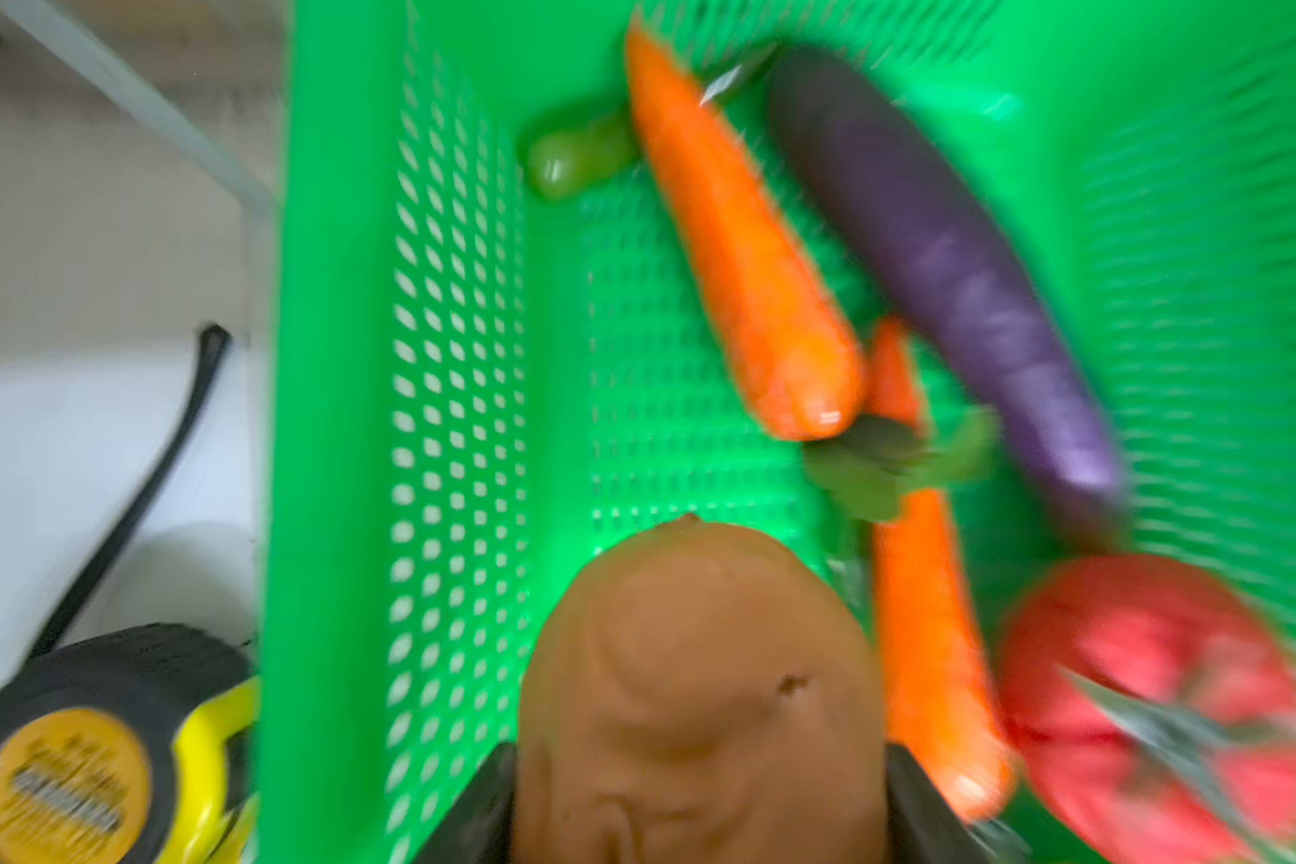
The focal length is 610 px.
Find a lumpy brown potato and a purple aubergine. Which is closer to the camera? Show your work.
Lumpy brown potato: at (701, 859), depth ≈ 6.3 cm
Purple aubergine: at (877, 177), depth ≈ 18.8 cm
Depths: 6.3 < 18.8
Closer to the camera: lumpy brown potato
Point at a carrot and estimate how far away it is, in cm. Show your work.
Position in the image: (786, 340)
Edges: (640, 27), (829, 435)
Apparent size = √((829 − 640)² + (435 − 27)²) = 450 px
True size ≈ 14.1 cm
Depth = focal length × true size ÷ apparent size = 610 × 14.1 ÷ 450 = 19.1 cm
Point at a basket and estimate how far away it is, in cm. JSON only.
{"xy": [1199, 71], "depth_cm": 18.9}
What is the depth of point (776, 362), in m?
0.179
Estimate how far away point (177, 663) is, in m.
0.168
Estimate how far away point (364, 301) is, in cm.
12.5
